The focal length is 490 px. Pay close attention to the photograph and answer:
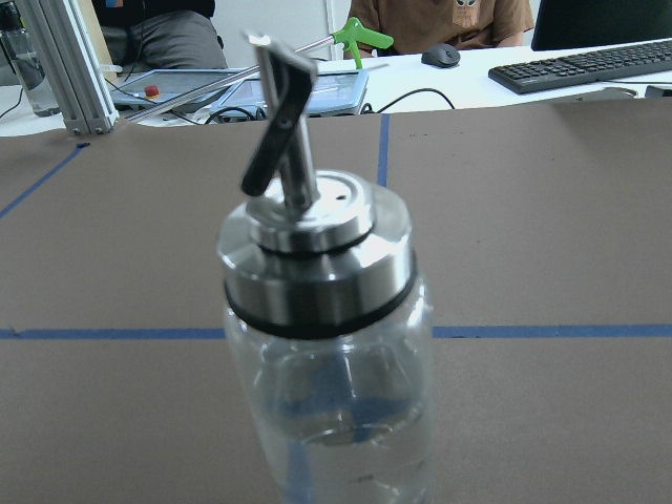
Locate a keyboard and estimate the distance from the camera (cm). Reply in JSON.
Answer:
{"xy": [588, 67], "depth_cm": 96.7}

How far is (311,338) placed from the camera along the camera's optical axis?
11.9cm

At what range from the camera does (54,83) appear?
0.625 meters

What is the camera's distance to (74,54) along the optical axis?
23.71 inches

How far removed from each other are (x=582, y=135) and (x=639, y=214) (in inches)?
6.42

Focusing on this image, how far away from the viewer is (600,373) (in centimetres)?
27.8

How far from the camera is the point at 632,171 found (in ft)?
1.518

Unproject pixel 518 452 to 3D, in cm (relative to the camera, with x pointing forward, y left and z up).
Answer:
(24.4, -9.1, -10.1)

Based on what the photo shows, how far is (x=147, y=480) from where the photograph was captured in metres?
0.250

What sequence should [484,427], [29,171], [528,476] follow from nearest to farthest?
[528,476] → [484,427] → [29,171]

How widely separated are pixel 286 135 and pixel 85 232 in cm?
42.2

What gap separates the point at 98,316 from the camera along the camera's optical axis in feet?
1.185

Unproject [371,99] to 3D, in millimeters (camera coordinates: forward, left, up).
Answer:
(991, -69, 309)

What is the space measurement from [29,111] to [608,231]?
1.281 m

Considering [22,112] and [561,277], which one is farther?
[22,112]

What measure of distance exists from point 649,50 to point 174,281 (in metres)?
1.110

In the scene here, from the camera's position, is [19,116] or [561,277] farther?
[19,116]

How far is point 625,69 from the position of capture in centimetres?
95.0
